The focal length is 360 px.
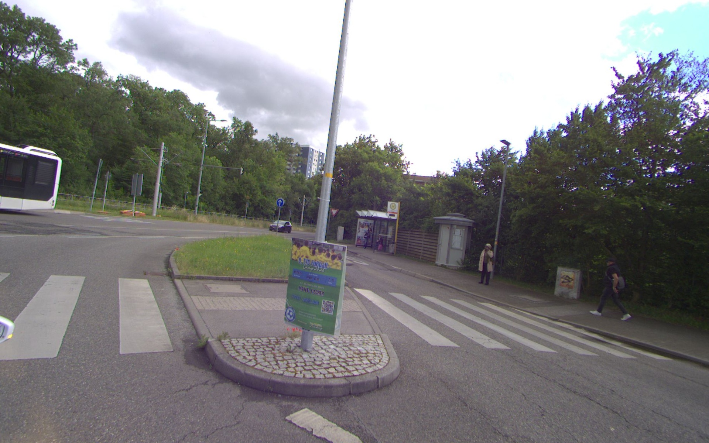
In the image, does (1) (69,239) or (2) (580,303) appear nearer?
(1) (69,239)

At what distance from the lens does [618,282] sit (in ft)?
35.9

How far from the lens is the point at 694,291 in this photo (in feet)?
42.4

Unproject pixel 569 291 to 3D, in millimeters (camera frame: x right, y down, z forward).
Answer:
(8190, 2227, 13956)

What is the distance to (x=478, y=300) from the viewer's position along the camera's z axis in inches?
455

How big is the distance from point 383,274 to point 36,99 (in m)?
75.0

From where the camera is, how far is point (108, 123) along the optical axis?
57533 millimetres

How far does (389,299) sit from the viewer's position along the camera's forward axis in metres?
9.17

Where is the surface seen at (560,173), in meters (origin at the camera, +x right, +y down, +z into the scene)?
(7.96, -2.18, 14.19)

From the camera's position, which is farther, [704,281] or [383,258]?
[383,258]

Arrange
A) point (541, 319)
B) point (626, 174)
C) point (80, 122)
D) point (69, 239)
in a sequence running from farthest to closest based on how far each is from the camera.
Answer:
point (80, 122) → point (626, 174) → point (69, 239) → point (541, 319)

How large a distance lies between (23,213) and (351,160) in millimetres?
29922

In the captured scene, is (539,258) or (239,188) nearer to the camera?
(539,258)

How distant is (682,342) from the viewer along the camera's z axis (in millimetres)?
8841

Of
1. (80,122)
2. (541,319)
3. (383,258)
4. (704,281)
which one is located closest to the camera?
(541,319)

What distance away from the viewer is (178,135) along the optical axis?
230ft

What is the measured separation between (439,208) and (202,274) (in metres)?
17.8

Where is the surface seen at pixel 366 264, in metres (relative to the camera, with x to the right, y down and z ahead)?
(0.48, 1.53, 17.63)

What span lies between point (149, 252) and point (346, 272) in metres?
9.18

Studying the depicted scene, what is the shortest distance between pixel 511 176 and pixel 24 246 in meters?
19.3

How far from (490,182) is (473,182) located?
4.35 ft

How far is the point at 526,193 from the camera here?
1484 centimetres

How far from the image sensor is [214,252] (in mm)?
11084
